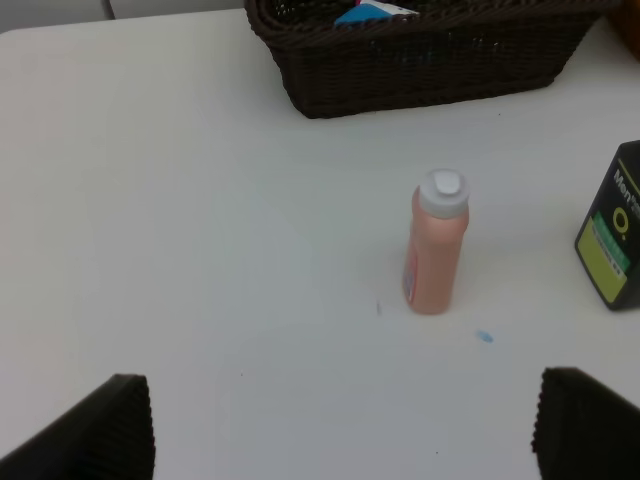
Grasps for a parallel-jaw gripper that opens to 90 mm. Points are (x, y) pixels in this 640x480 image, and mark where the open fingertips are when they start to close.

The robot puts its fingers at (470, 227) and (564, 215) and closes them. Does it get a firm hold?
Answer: No

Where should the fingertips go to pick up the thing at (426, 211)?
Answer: [[391, 215], [487, 228]]

